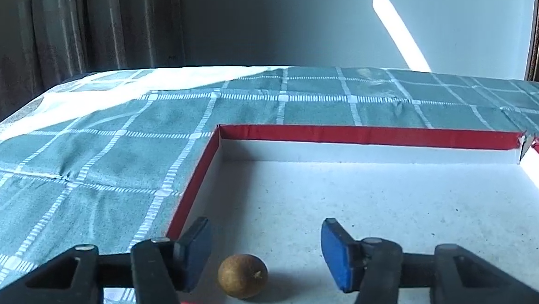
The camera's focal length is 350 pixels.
- How wide is the brown fruit near column 243, row 275, for grasping purposes?
[A] 1.3 centimetres
[B] 2.8 centimetres
[C] 0.6 centimetres
- B
- Farther one, the box near column 203, row 172 or the brown fruit near column 243, row 275?
[A] the box
[B] the brown fruit
- A
